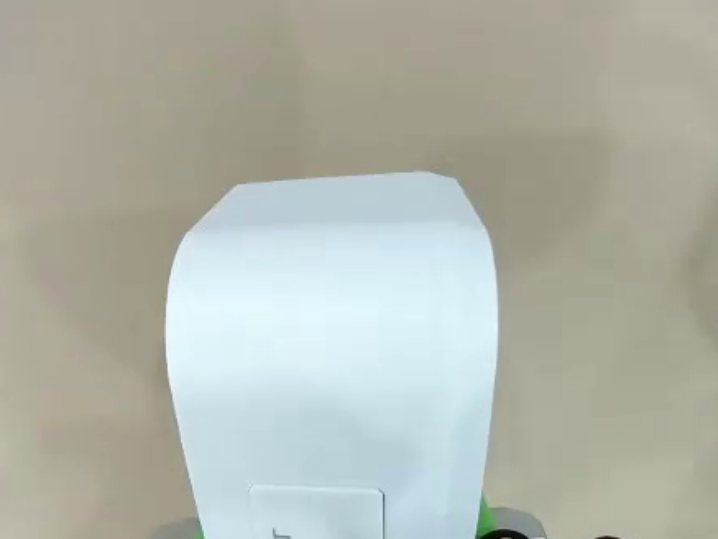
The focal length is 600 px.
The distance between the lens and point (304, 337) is 7.8 centimeters.
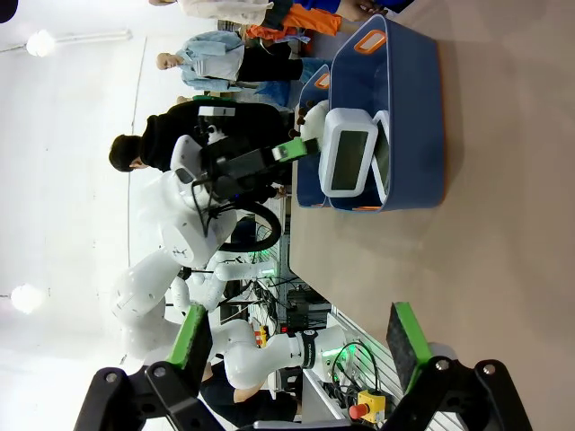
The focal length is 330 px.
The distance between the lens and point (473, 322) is 33.7 centimeters.
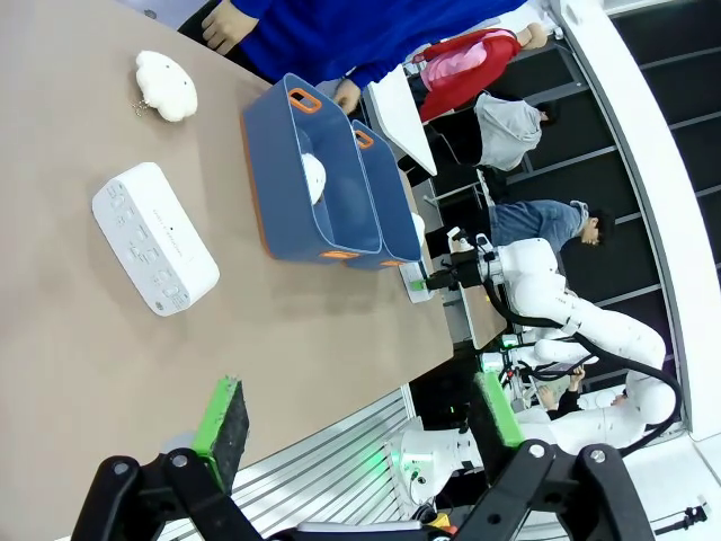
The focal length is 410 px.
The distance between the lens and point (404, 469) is 97.1 centimeters.
